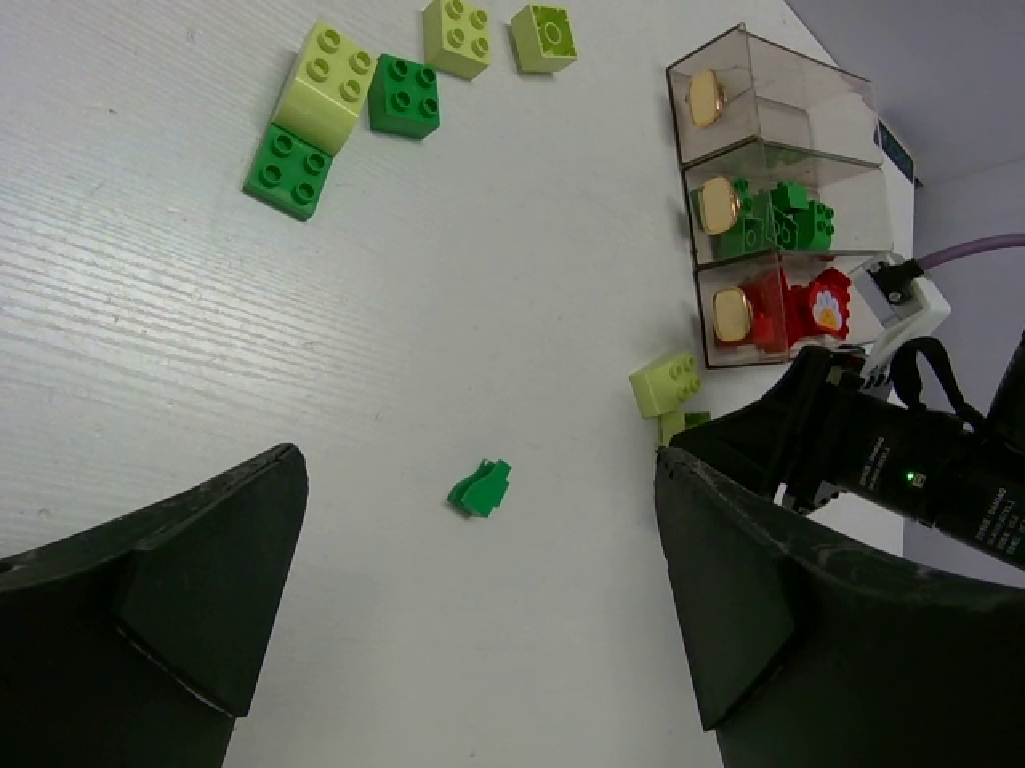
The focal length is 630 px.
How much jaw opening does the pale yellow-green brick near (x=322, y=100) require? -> About 3.2 centimetres
